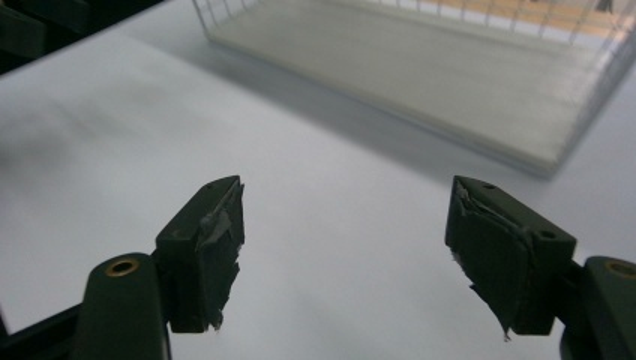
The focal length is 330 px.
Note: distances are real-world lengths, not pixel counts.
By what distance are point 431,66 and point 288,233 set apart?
0.198 metres

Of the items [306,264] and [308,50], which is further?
[308,50]

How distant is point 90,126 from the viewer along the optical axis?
1.061ft

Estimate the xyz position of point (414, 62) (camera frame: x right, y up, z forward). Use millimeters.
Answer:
(91, 110, 300)

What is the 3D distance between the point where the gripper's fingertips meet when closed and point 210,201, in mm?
46

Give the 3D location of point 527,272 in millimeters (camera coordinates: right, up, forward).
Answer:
(45, -20, 69)

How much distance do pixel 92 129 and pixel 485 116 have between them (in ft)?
1.174

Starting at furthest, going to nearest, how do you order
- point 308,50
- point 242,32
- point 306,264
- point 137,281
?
point 242,32
point 308,50
point 306,264
point 137,281

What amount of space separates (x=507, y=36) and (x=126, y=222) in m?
0.372

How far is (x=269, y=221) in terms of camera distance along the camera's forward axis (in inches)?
8.99

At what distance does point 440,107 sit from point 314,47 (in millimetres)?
154

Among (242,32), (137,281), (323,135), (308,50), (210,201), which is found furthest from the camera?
(242,32)

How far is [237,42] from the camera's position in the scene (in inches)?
14.50

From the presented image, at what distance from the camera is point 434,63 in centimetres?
29.4

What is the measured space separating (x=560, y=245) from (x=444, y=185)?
0.165m

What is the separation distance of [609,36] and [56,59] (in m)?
0.613

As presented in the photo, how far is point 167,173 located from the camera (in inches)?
10.65

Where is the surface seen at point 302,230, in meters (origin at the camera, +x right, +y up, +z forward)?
(-0.010, -0.033, 0.220)

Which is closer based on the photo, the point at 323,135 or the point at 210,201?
the point at 210,201

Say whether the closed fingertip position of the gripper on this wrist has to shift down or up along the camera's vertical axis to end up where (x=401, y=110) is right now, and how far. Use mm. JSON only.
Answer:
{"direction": "up", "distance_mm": 66}

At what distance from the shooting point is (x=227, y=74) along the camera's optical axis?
35.6cm

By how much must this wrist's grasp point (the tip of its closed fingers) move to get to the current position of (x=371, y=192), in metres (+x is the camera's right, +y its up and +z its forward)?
(0.030, 0.000, 0.119)

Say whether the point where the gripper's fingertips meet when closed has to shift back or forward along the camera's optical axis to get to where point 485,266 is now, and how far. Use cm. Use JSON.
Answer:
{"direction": "back", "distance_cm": 2.9}

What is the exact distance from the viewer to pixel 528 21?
0.319 m

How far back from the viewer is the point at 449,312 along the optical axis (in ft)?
0.577

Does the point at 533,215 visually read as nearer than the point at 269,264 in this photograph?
Yes

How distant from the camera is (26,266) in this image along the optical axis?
0.752 ft
